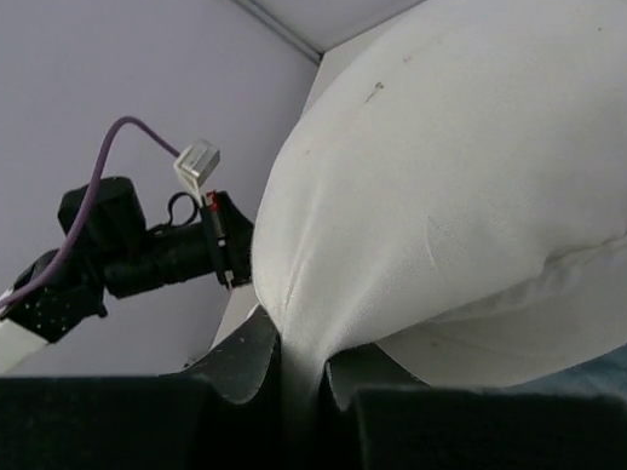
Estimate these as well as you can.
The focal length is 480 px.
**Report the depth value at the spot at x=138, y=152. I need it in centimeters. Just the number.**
88.6

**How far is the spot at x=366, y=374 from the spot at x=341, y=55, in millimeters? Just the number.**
985

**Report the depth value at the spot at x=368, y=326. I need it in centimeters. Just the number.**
11.0

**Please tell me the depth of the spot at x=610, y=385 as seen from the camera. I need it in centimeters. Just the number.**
35.9

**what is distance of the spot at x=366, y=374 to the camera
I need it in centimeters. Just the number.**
7.9

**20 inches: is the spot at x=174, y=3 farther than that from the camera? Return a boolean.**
true

